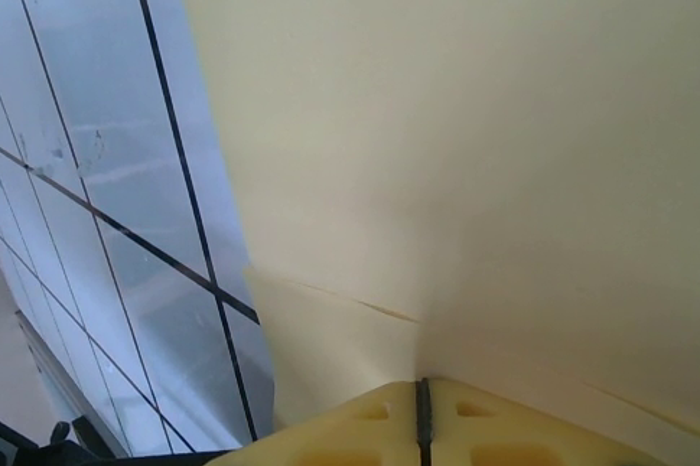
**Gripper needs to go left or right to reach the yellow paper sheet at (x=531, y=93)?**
right

